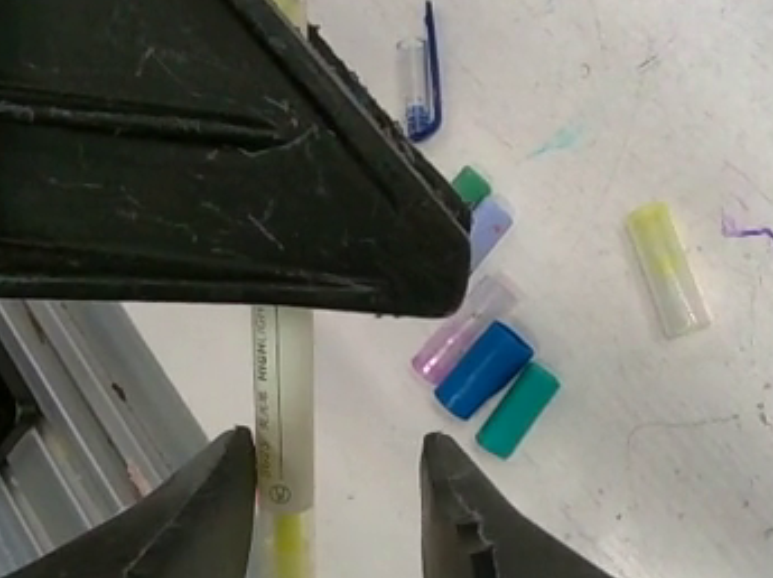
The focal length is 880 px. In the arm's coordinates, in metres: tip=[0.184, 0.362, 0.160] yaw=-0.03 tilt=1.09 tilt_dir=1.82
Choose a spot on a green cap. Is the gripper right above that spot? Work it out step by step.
Green cap: at (534, 388)
Going straight down, the gripper lands at: (335, 455)
Error right in the image ≈ -0.006 m (as if seen from straight overhead; perspective puts the point's pixel right of the landing spot)
Error up in the image ≈ 0.024 m
Image right, in the arm's axes = (cos(yaw), sin(yaw)) = (cos(-0.03), sin(-0.03)) = (1.000, -0.030)
Image up, in the arm's axes = (-sin(yaw), cos(yaw)) = (0.030, 1.000)
Move = error right × image right + error up × image up = -0.006 × (1.000, -0.030) + 0.024 × (0.030, 1.000) = (-0.005, 0.024) m
New position = tip + move = (0.184, 0.362) + (-0.005, 0.024) = (0.179, 0.386) m
Distance to move = √((-0.005)² + 0.024²) = 0.025 m
Lined up (within 0.02 m)? 0.025 ≥ 0.02, so no
